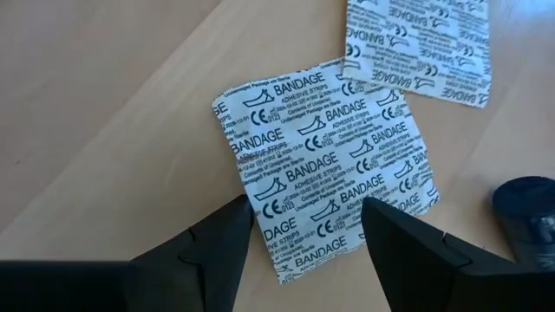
Input: What would it take, sideways and vertically, for the arm to point at the bandage packet near (324,169)? Answer in centimeters.
Output: 0.7 centimetres to the right, 1.4 centimetres up
Input: From where this photo was taken, how far away is the bandage packet near (324,169)? Answer in centimeters.
Output: 10.9 centimetres
